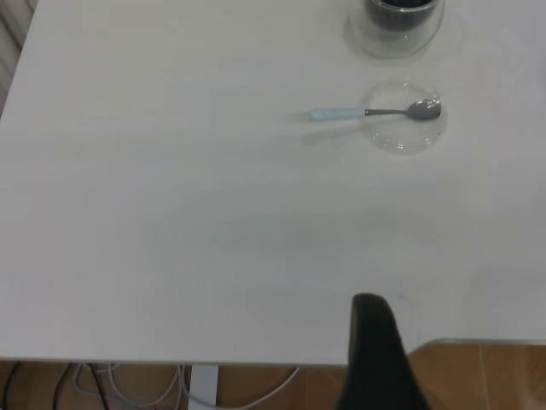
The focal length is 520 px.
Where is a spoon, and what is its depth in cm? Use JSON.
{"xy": [425, 108], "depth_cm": 55.4}
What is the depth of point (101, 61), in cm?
59.9
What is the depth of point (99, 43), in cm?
61.0
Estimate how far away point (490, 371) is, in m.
1.159
